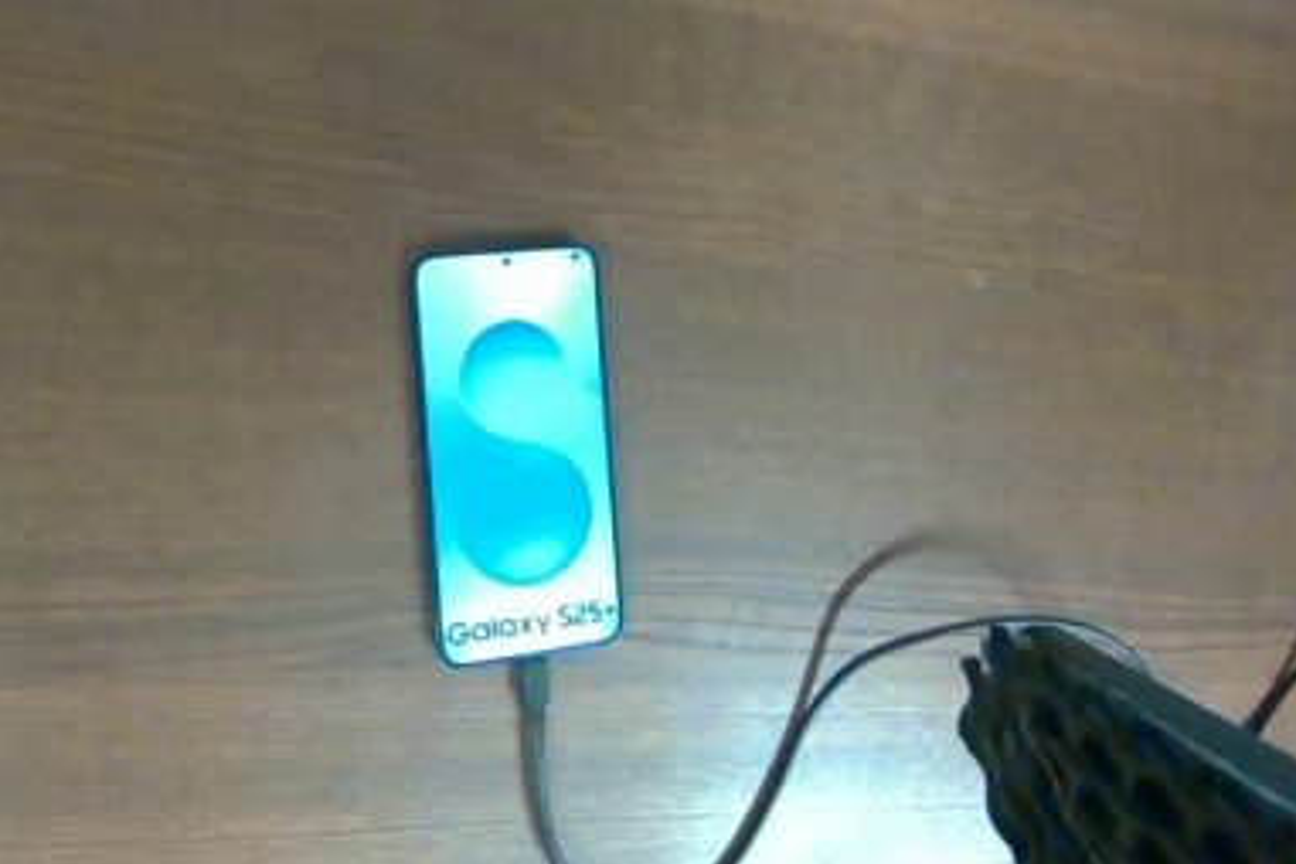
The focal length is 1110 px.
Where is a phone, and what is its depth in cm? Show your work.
Pixel: (505, 304)
Endpoints: (502, 253), (531, 653)
Span in pixels = sqrt((531 - 502)^2 + (653 - 253)^2) = 401 px
Real span ≈ 15.6 cm
Distance from the camera = focal length * real span / span in pixels = 1110 * 15.6 / 401 = 43.2 cm
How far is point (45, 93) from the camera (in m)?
0.392
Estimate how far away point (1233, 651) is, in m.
0.545
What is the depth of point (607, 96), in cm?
45.5
